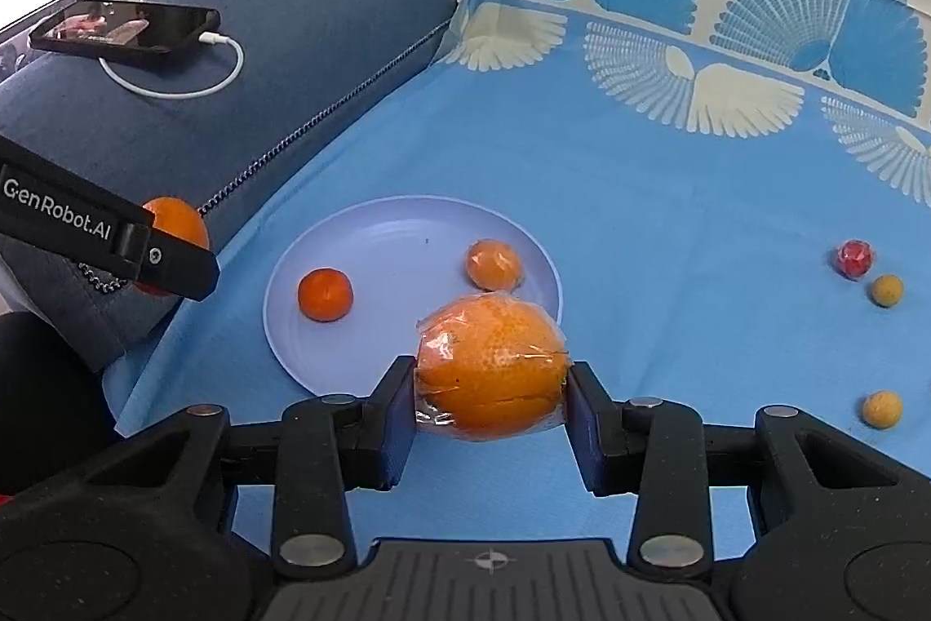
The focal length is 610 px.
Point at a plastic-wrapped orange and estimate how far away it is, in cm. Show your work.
Position in the image: (491, 355)
Endpoints: (416, 370), (569, 362)
Span in pixels = √((569 - 416)² + (370 - 362)²) = 153 px
Actual span ≈ 3.3 cm
Distance = focal length · actual span / span in pixels = 610 · 3.3 / 153 = 13.2 cm
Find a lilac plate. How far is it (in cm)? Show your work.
Position in the image: (401, 248)
Endpoints: (266, 336), (529, 235)
Span in pixels = √((529 - 266)² + (336 - 235)²) = 282 px
Actual span ≈ 19.7 cm
Distance = focal length · actual span / span in pixels = 610 · 19.7 / 282 = 42.6 cm
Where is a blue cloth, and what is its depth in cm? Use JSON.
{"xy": [691, 248], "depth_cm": 47.4}
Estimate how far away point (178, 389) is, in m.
0.349
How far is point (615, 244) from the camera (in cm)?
47.5
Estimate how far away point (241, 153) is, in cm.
45.2
